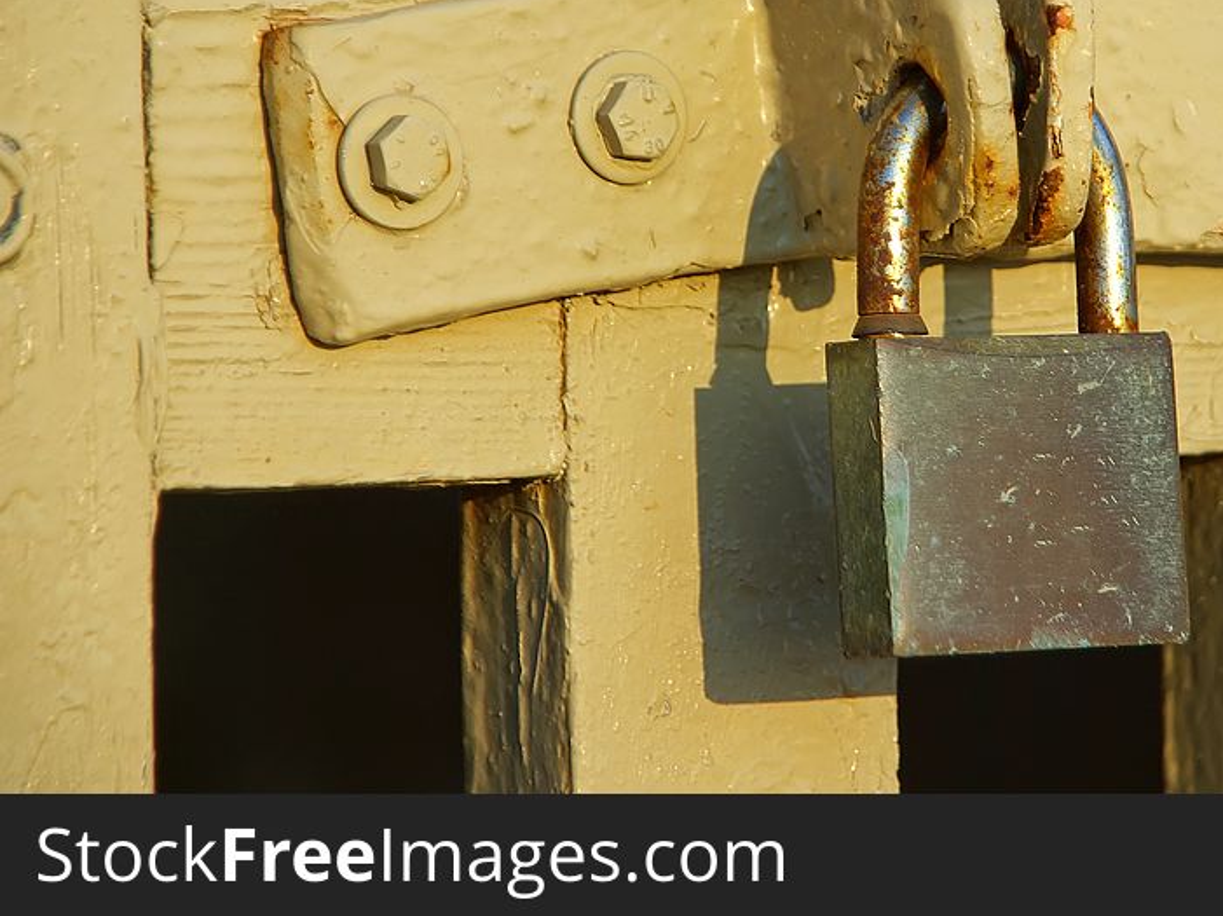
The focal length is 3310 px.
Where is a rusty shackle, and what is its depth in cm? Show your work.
Pixel: (902, 231)
Endpoints: (860, 203), (1133, 255)
Span in pixels = √((1133 − 860)² + (255 − 203)²) = 278 px
Physical span ≈ 3.9 cm
Distance = focal length × physical span / span in pixels = 3310 × 3.9 / 278 = 46.4 cm
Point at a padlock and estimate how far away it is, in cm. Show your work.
Pixel: (1000, 442)
Endpoints: (927, 81), (1037, 646)
Span in pixels = √((1037 − 927)² + (646 − 81)²) = 576 px
Physical span ≈ 8.0 cm
Distance = focal length × physical span / span in pixels = 3310 × 8.0 / 576 = 46.0 cm
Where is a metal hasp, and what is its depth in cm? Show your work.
Pixel: (660, 121)
Endpoints: (276, 184), (1086, 51)
Span in pixels = √((1086 − 276)² + (184 − 51)²) = 821 px
Physical span ≈ 11.9 cm
Distance = focal length × physical span / span in pixels = 3310 × 11.9 / 821 = 48.0 cm
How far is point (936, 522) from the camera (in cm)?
45.1
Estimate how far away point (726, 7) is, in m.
0.494
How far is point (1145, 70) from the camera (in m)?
0.500
